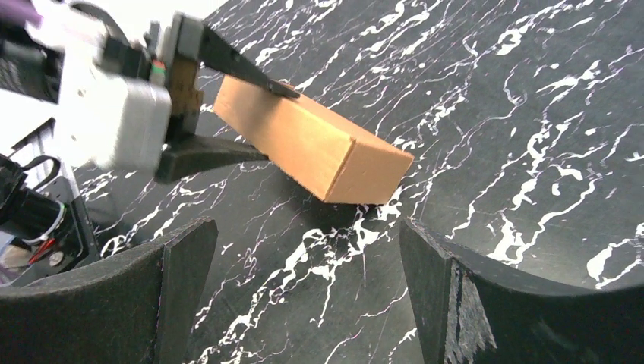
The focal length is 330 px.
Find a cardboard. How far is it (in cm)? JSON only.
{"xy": [345, 164], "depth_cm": 23.3}
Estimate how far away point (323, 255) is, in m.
0.309
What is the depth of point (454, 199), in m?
0.296
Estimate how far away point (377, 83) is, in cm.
41.0
